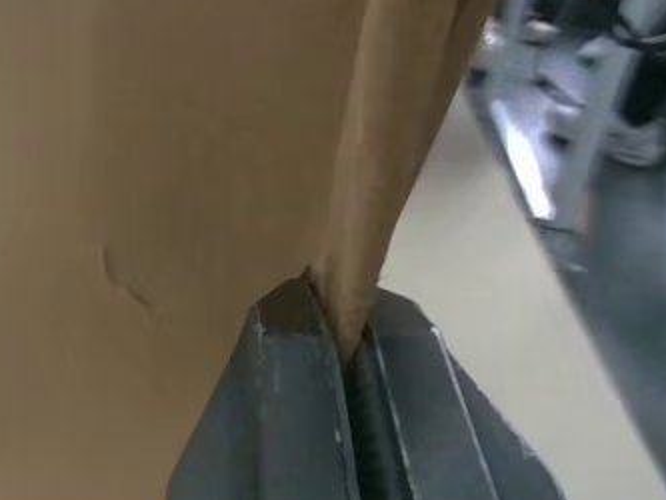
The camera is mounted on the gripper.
**Question:** Tell me how far into the scene the spot at (x=119, y=67) sits, measured from the camera.
[A] 5.6 cm [B] 3.2 cm [C] 10.0 cm [D] 1.8 cm
**Answer:** [C]

**Question:** Tell me how far into the scene the spot at (x=351, y=383) sits, measured from the camera.
[A] 25.7 cm [B] 13.7 cm [C] 3.9 cm [D] 7.3 cm
**Answer:** [D]

**Question:** Tell me how far into the scene the spot at (x=437, y=399) sits, measured from the camera.
[A] 10.3 cm [B] 7.0 cm
**Answer:** [B]

**Question:** Tell me how far into the scene the spot at (x=197, y=227) sits, measured from the camera.
[A] 5.1 cm [B] 10.2 cm [C] 2.5 cm [D] 1.3 cm
**Answer:** [B]

**Question:** Tell me how far into the scene the spot at (x=267, y=163) sits, measured from the camera.
[A] 14.0 cm [B] 9.2 cm
**Answer:** [B]

**Question:** Tell me how far into the scene the spot at (x=375, y=115) sits, measured from the camera.
[A] 7.4 cm [B] 4.1 cm
**Answer:** [A]

